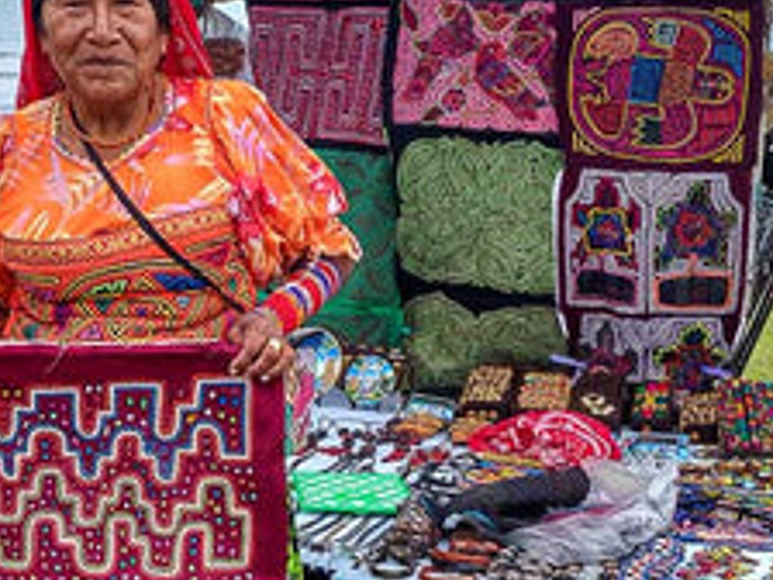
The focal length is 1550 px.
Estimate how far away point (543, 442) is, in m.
3.801
